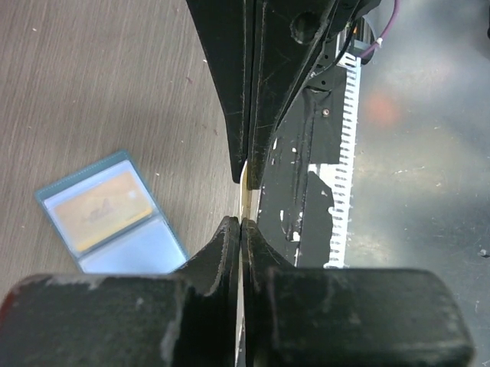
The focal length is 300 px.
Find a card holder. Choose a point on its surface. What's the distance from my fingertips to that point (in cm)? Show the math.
Where the fingertips would meet: pixel (239, 222), depth ≈ 14.9 cm
Card holder: pixel (106, 215), depth ≈ 32.3 cm
Forward = object depth − fingertip depth = 32.3 − 14.9 = 17.4 cm
Right of the fingertips ≈ -14.8 cm
Down from the fingertips ≈ 1.5 cm
Distance = √(forward² + right² + down²) = √(17.4² + (-14.8)² + 1.5²) = 22.9 cm
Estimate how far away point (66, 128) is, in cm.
33.0
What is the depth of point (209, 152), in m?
0.372
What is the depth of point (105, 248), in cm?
31.8
